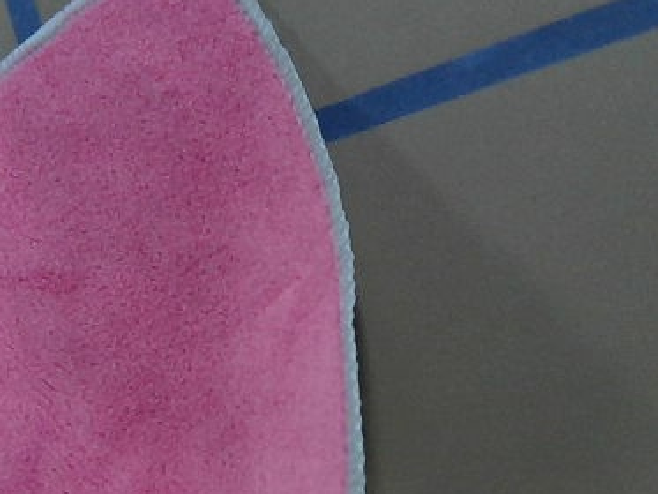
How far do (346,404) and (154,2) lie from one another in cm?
13.2

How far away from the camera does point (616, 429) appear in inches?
8.49

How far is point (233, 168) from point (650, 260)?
0.116 m

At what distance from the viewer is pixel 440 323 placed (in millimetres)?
227

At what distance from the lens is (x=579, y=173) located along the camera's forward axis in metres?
0.218

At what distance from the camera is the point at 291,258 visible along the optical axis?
0.236 metres

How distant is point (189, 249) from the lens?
240 mm

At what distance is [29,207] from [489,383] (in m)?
0.150

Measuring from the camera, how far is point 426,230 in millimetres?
228

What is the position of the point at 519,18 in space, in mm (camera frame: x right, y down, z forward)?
(50, -60, 222)

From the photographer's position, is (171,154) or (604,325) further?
(171,154)

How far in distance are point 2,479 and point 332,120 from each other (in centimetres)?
15.7

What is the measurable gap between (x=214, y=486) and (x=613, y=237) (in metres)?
0.132

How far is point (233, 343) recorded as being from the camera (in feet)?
0.782

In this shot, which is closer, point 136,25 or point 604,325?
point 604,325

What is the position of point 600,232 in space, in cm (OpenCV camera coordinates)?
(7.0, -0.4, 21.7)

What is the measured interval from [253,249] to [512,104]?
82 mm

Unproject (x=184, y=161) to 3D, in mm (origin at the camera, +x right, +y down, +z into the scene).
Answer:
(-43, -25, 242)

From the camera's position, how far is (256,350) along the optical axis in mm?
237

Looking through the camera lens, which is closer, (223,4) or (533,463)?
(533,463)

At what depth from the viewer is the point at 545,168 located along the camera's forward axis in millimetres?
220
